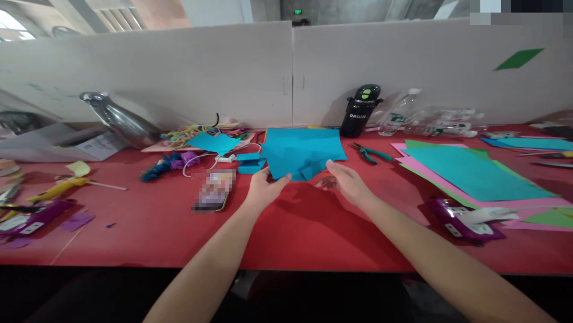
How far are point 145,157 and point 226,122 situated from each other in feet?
1.162

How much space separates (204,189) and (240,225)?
0.624 feet

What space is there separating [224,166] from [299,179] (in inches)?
10.39

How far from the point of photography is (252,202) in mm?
259

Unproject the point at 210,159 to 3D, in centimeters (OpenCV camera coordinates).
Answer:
(-27.1, -1.2, 50.6)

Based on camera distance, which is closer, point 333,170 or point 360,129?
point 333,170

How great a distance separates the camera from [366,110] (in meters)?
0.477

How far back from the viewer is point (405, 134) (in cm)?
57.5

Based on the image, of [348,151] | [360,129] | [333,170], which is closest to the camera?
[333,170]

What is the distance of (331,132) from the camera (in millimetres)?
607

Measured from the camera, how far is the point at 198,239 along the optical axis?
0.931ft

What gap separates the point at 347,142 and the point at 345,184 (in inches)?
13.70

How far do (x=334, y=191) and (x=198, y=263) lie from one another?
317 millimetres

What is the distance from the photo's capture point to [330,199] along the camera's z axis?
0.341 meters

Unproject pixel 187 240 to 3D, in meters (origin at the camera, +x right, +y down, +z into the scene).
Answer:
(-0.199, 0.211, 0.282)

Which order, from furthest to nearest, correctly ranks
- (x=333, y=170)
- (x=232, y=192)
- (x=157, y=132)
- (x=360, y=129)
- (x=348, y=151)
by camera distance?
(x=157, y=132) > (x=360, y=129) > (x=348, y=151) > (x=232, y=192) > (x=333, y=170)

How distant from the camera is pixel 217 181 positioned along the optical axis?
38.8 cm

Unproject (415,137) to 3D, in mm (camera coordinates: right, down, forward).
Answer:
(526, -130, 560)

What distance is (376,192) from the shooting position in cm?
36.5

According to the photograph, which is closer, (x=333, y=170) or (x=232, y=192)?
(x=333, y=170)

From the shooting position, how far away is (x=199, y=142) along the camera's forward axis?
50.7 centimetres

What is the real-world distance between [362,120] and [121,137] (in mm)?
915

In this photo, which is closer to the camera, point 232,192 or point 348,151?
point 232,192
